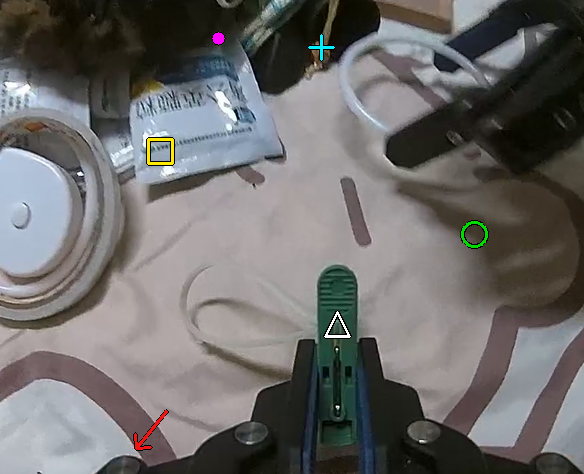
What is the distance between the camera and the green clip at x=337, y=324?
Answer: Around 0.121 meters.
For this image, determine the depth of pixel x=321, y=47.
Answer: Around 0.211 meters.
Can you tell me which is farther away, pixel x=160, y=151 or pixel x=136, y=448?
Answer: Pixel x=160, y=151.
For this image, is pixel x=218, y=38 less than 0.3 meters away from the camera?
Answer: Yes.
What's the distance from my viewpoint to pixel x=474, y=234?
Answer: Around 0.176 meters.
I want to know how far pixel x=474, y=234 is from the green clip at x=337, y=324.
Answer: Around 0.092 meters.
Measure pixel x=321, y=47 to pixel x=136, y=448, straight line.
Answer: Around 0.209 meters.
